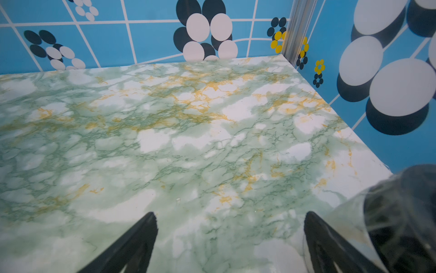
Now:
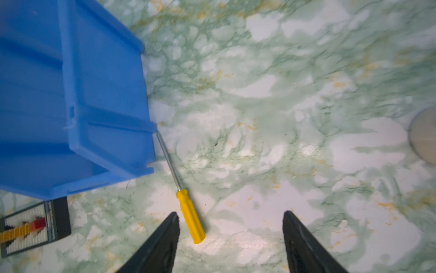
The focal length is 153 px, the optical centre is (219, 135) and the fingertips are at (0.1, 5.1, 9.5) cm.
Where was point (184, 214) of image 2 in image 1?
out of view
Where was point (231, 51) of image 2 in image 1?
[110, 162]
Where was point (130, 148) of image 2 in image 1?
out of view
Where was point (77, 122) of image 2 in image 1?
out of view
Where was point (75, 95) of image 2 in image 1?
out of view
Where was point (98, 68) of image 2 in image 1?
out of view
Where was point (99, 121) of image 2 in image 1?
out of view
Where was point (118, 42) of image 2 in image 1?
out of view
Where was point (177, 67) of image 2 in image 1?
[22, 180]
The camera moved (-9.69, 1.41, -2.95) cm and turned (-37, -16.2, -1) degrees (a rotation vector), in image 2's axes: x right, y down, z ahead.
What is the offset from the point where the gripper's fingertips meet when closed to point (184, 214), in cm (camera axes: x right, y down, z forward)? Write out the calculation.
Match in image 1: out of view, so can't triangulate
Depth ~ 21.0 cm
Right of the camera ~ -4.8 cm
Down from the camera ~ 10.2 cm
From the fingertips = (right, down, depth) - fingertips = (-4.8, 10.2, 21.0) - (0.1, 5.1, 9.5) = (-4.9, 5.1, 11.5) cm
Between the fingers? no
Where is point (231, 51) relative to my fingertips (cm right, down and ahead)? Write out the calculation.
Match in image 1: (110, 162)
Lens distortion: small
Without the rotation = (110, 162) rotated by (37, 16.2, 1) degrees = (160, 59)
Disparity in x = 160 - 231 = -71 px
Pixels from centre = 160 - 219 = -59 px
Depth = (focal length * move right - pixels from centre * move ahead) / disparity = (153 * (-9.69) - (-59) * (-2.95)) / (-71) = (-1482.57 - 174.05) / (-71) = -1656.62 / (-71) = 23.3 cm
Right of the camera ~ 1.8 cm
Down from the camera ~ -11.9 cm
From the fingertips = (right, down, depth) - fingertips = (1.8, -11.9, 23.3) - (0.1, 5.1, 9.5) = (1.7, -17.0, 13.8) cm
Between the fingers? no
